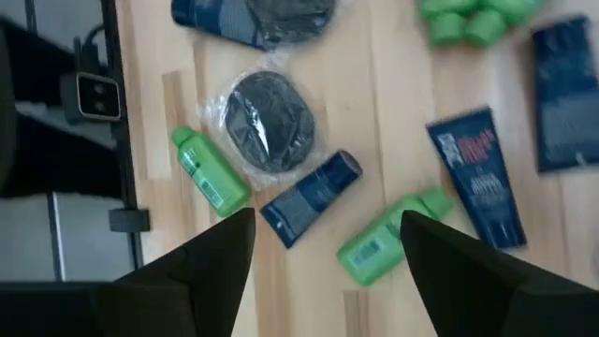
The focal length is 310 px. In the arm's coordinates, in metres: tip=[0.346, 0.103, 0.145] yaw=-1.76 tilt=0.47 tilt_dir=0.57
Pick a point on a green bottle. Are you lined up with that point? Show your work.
Green bottle: pixel (384, 246)
Spot straight below the gripper: (375, 189)
Error right in the image ≈ 0.010 m
Error up in the image ≈ -0.041 m
Image right, in the arm's axes = (cos(yaw), sin(yaw)) = (cos(-1.76), sin(-1.76)) = (-0.188, -0.982)
Image up, in the arm's axes = (-sin(yaw), cos(yaw)) = (0.982, -0.188)
Move = error right × image right + error up × image up = 0.010 × (-0.188, -0.982) + (-0.041) × (0.982, -0.188) = (-0.042, -0.002) m
New position = tip + move = (0.346, 0.103) + (-0.042, -0.002) = (0.304, 0.101) m
Length of the move = √((-0.042)² + (-0.002)²) = 0.042 m
Lined up (within 0.02 m)? 0.042 ≥ 0.02, so no
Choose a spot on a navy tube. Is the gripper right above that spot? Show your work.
Navy tube: pixel (309, 198)
Spot straight below the gripper: (375, 189)
Error right in the image ≈ -0.052 m
Error up in the image ≈ -0.008 m
Image right, in the arm's axes = (cos(yaw), sin(yaw)) = (cos(-1.76), sin(-1.76)) = (-0.188, -0.982)
Image up, in the arm's axes = (-sin(yaw), cos(yaw)) = (0.982, -0.188)
Move = error right × image right + error up × image up = -0.052 × (-0.188, -0.982) + (-0.008) × (0.982, -0.188) = (0.002, 0.053) m
New position = tip + move = (0.346, 0.103) + (0.002, 0.053) = (0.348, 0.156) m
Length of the move = √(0.002² + 0.053²) = 0.053 m
Lined up (within 0.02 m)? 0.053 ≥ 0.02, so no
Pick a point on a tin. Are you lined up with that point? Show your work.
Tin: pixel (269, 132)
Spot straight below the gripper: (375, 189)
Error right in the image ≈ -0.093 m
Error up in the image ≈ 0.050 m
Image right, in the arm's axes = (cos(yaw), sin(yaw)) = (cos(-1.76), sin(-1.76)) = (-0.188, -0.982)
Image up, in the arm's axes = (-sin(yaw), cos(yaw)) = (0.982, -0.188)
Move = error right × image right + error up × image up = -0.093 × (-0.188, -0.982) + 0.050 × (0.982, -0.188) = (0.067, 0.082) m
New position = tip + move = (0.346, 0.103) + (0.067, 0.082) = (0.413, 0.185) m
Length of the move = √(0.067² + 0.082²) = 0.106 m
Lined up (within 0.02 m)? 0.106 ≥ 0.02, so no
